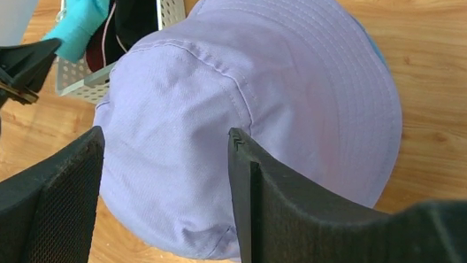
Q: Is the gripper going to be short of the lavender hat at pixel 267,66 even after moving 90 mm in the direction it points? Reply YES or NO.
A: NO.
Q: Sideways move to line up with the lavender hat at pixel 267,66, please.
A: Right: 55 mm.
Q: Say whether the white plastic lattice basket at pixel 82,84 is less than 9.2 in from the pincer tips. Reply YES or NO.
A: NO.
